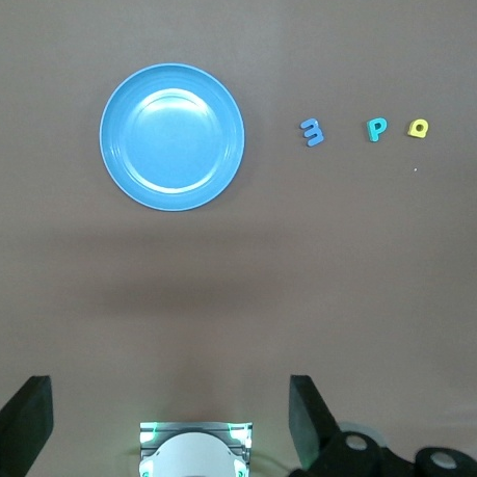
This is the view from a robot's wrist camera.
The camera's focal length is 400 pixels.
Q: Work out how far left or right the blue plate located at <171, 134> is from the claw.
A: Left by 1.0 inches
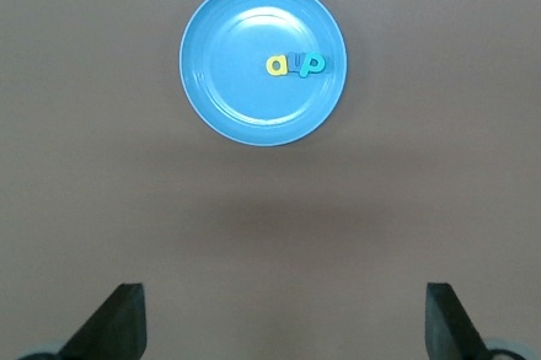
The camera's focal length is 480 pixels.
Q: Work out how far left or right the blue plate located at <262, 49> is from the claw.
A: Left by 2.2 inches
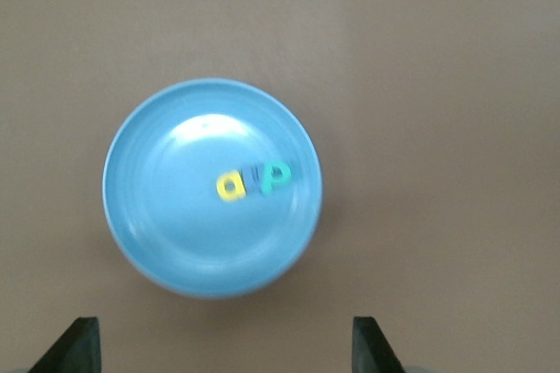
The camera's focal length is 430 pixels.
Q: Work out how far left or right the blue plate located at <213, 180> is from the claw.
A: Left by 1.2 inches
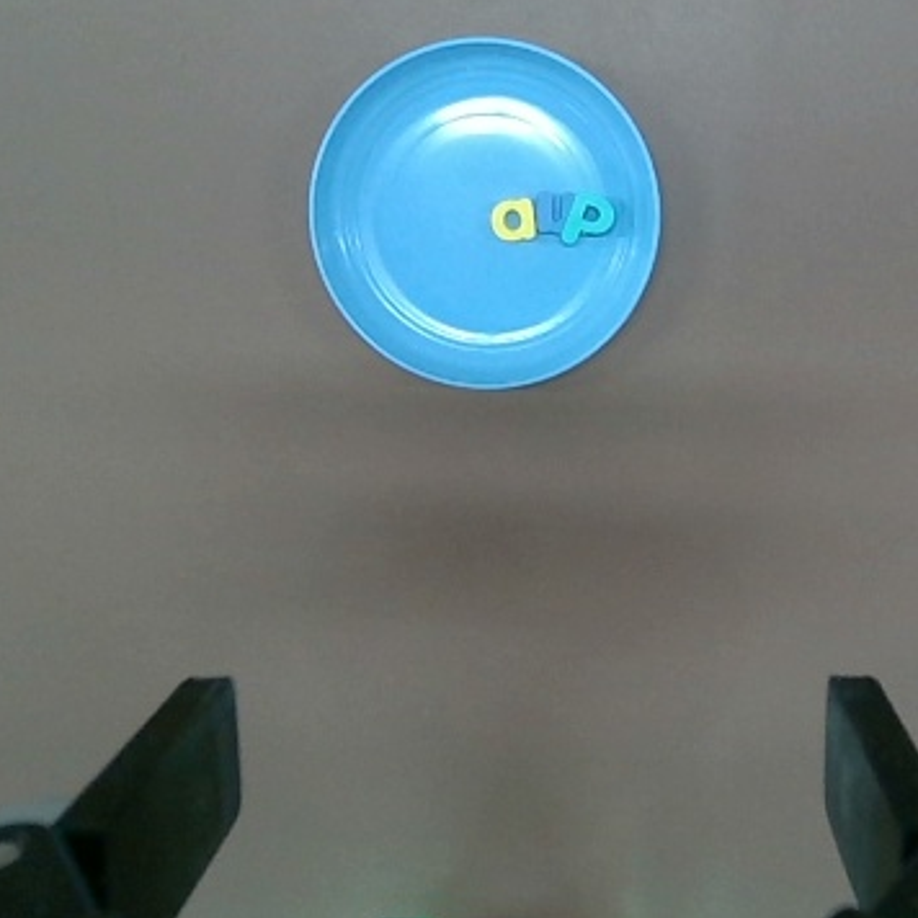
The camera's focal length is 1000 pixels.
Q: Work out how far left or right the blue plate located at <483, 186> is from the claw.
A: Left by 2.2 inches
